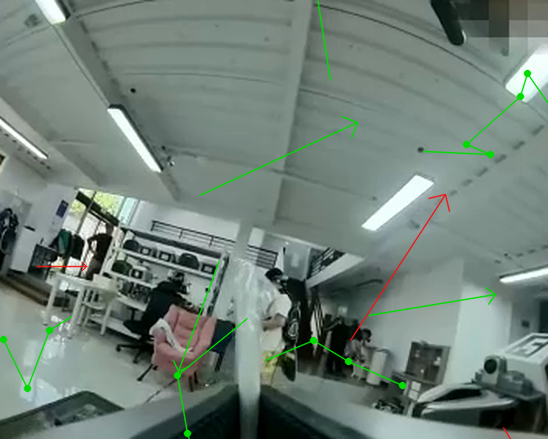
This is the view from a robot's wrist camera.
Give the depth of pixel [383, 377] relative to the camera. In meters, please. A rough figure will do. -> 4.0
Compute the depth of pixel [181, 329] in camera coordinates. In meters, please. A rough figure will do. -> 2.5
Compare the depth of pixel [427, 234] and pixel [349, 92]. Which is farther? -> pixel [427, 234]
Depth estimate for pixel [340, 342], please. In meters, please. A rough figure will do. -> 4.3
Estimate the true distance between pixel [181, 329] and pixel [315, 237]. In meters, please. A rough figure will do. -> 2.8
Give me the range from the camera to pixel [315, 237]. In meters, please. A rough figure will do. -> 4.4
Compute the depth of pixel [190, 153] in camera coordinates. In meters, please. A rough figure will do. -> 3.2
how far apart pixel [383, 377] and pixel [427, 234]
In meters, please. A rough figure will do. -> 3.1
